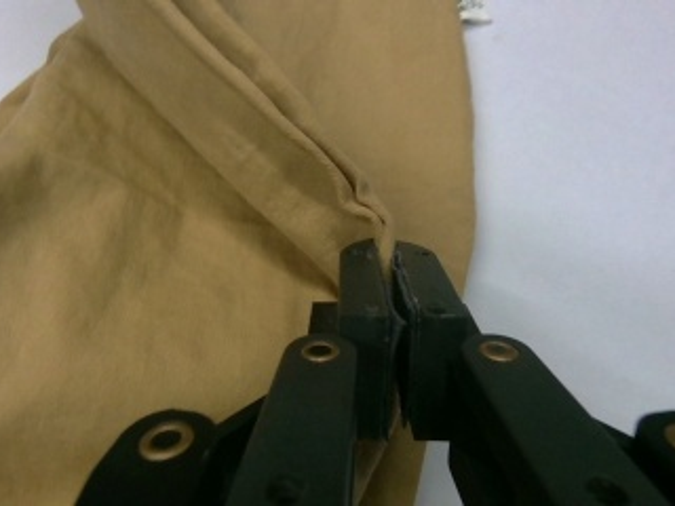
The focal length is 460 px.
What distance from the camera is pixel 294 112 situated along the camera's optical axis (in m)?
0.14

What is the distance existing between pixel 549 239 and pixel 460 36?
90 mm

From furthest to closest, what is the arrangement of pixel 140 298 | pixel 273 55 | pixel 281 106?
pixel 273 55 → pixel 281 106 → pixel 140 298

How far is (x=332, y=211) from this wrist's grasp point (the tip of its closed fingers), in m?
0.03

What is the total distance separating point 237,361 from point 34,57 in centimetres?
15.3

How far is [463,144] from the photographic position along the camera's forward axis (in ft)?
0.53

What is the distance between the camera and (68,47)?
0.16 metres

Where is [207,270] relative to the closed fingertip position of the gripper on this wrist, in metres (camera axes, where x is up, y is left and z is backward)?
(0.001, 0.047, -0.018)

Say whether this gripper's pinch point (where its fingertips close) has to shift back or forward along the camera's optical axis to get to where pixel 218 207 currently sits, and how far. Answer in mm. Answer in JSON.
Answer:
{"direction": "forward", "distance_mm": 29}

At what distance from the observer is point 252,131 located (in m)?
0.14

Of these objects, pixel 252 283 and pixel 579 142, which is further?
pixel 579 142

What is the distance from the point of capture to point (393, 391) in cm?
8.2

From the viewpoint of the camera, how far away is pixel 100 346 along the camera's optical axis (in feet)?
0.36

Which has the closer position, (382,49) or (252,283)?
(252,283)

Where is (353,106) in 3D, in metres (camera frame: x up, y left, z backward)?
(0.053, -0.006, -0.166)

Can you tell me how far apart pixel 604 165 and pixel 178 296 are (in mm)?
148

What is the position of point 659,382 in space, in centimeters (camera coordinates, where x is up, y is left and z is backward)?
(-3.7, -9.2, -12.9)

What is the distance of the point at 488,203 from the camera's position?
15.2 centimetres

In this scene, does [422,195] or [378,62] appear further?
[378,62]

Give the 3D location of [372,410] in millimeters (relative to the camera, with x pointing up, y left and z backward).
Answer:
(-26, -6, -77)

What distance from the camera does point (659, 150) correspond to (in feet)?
0.53

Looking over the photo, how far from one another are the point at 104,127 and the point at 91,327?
73mm

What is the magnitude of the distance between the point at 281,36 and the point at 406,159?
69mm

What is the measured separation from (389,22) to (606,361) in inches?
5.79

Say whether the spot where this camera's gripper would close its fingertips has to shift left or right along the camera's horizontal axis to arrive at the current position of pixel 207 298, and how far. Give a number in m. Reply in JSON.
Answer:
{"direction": "left", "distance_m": 0.046}

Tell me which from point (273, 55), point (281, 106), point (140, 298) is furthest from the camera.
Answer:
point (273, 55)

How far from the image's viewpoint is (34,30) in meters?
0.18
